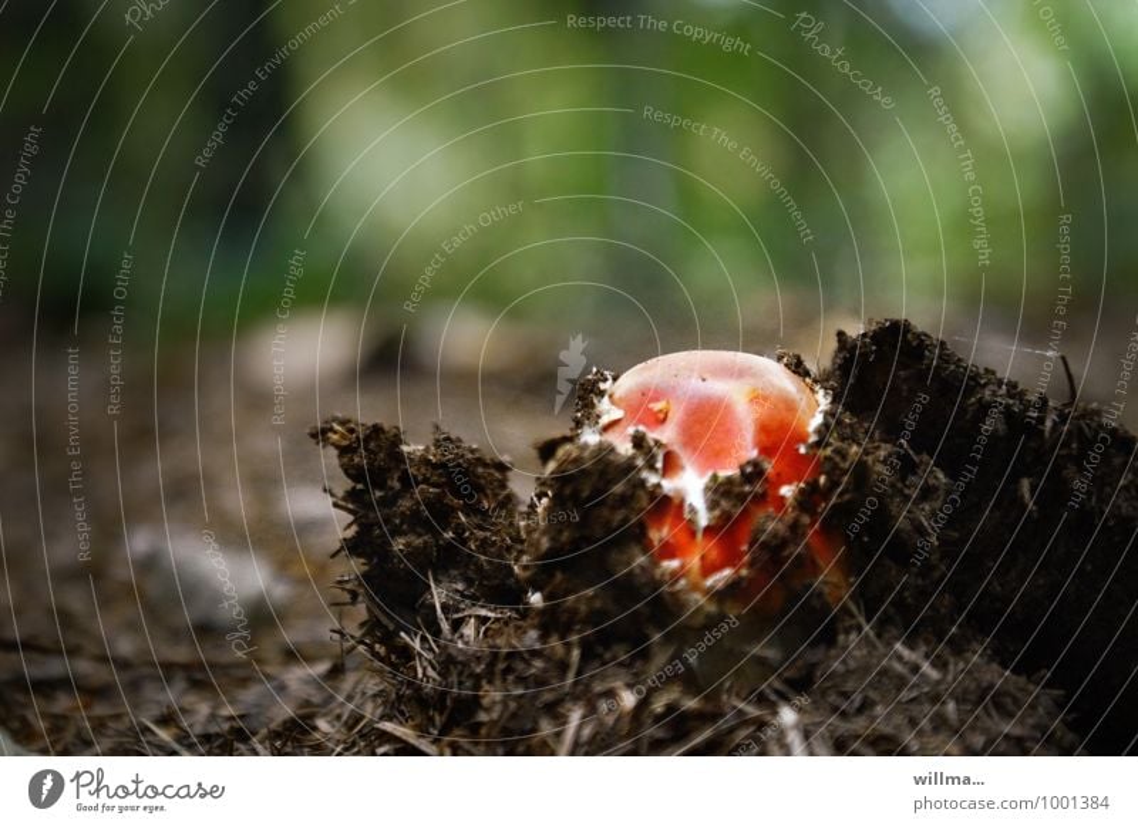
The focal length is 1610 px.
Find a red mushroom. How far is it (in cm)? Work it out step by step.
Pixel: (721, 441)
Edge pixels: (673, 353), (784, 597)
Size in the image = √((784 − 673)² + (597 − 353)²) = 268 px
Actual size ≈ 5.0 cm
Distance from the camera = focal length × actual size ÷ size in the image = 1610 × 5.0 ÷ 268 = 30.0 cm
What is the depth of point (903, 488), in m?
0.304
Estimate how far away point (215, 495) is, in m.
0.434
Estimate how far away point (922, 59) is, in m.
0.411
